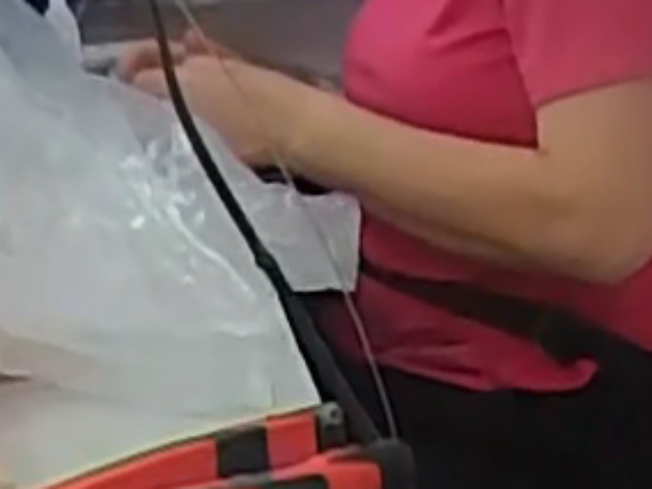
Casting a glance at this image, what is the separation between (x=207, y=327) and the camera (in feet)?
1.984

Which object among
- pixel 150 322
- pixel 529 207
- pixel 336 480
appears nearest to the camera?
pixel 336 480

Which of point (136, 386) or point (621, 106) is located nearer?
point (136, 386)

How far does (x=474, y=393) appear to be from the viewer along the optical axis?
102.5 centimetres

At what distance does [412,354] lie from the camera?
105.1 centimetres

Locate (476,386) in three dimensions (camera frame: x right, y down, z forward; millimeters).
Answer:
(100, 94, 1042)

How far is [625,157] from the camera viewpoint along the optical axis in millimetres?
946

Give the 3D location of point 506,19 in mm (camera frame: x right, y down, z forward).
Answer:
(112, -139, 982)

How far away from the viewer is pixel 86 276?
24.78 inches

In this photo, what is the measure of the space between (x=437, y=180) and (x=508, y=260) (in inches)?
2.68

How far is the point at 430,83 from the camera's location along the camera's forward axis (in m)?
1.039

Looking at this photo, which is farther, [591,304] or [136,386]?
[591,304]

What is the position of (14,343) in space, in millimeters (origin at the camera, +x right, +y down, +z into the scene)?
(-123, 39, 632)

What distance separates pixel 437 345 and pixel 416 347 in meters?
0.014

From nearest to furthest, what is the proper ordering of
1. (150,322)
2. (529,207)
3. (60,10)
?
(150,322) < (529,207) < (60,10)

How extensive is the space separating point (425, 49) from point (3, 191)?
45.2 centimetres

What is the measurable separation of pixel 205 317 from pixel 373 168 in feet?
1.248

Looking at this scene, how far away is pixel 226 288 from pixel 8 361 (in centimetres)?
10.3

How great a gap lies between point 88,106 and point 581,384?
46.5cm

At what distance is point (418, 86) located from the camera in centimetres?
104.7

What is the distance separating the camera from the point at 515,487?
3.538ft

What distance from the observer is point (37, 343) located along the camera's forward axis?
628 millimetres

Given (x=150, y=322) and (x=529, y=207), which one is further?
(x=529, y=207)
